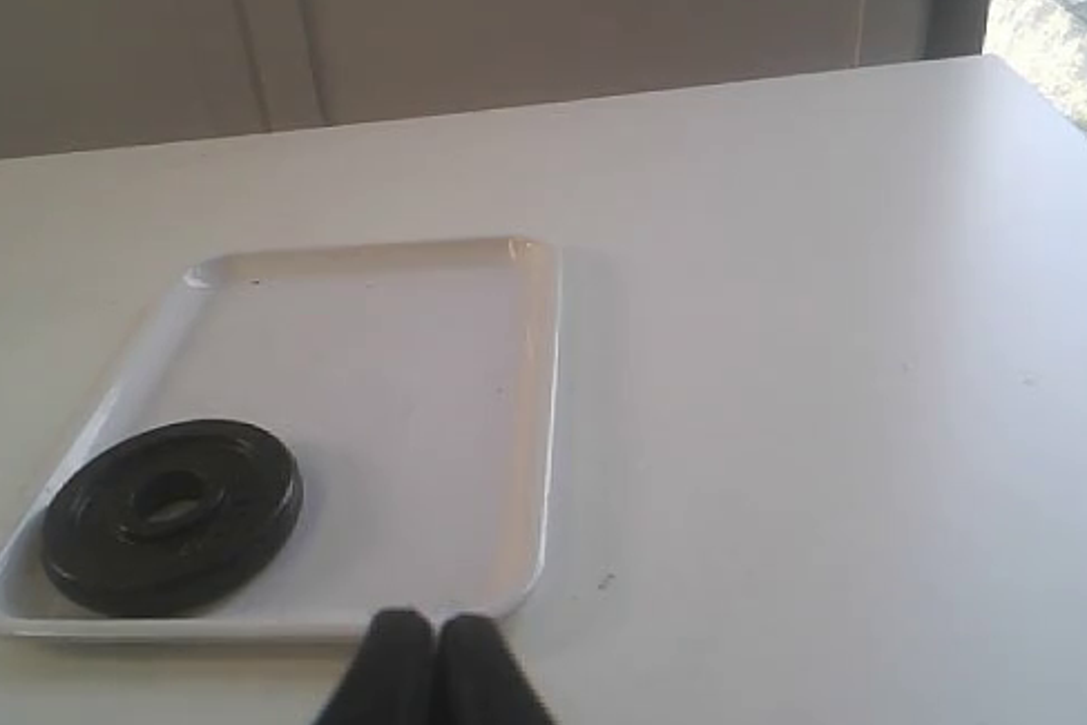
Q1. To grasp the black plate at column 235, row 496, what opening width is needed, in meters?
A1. 0.094m

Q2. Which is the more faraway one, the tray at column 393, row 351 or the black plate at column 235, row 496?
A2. the tray

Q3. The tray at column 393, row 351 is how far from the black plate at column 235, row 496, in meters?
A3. 0.115m

